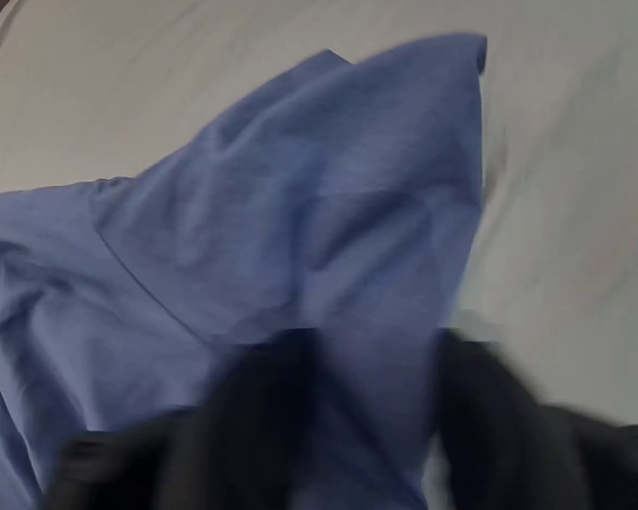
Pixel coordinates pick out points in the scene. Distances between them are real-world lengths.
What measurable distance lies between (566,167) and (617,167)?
42mm

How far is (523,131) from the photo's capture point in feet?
0.404

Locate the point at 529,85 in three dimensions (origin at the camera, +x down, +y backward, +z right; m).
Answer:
(-0.094, -0.129, 0.118)

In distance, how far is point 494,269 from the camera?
0.364 ft

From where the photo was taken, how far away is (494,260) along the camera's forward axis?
11.2 centimetres

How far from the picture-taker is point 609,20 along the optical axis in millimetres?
141

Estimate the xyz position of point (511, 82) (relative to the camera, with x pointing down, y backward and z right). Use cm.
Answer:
(-9.4, -13.0, 10.6)

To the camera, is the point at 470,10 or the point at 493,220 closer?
the point at 493,220

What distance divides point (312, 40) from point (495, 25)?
125 mm

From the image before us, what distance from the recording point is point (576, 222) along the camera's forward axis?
0.110m

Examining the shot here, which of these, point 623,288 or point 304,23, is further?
point 304,23

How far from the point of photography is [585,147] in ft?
0.384

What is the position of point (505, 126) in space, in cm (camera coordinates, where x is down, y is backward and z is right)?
(-6.1, -12.4, 9.1)

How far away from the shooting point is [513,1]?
14.9 cm

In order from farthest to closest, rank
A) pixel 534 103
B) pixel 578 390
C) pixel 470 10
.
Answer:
pixel 470 10
pixel 534 103
pixel 578 390

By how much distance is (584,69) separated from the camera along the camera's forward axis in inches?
5.08

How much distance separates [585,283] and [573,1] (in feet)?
0.907

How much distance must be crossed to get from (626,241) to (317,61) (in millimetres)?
192

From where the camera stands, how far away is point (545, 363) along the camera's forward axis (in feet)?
0.327

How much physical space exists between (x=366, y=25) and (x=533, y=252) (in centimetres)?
15.6

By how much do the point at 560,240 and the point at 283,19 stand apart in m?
0.204

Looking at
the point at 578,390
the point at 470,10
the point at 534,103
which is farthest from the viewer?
the point at 470,10
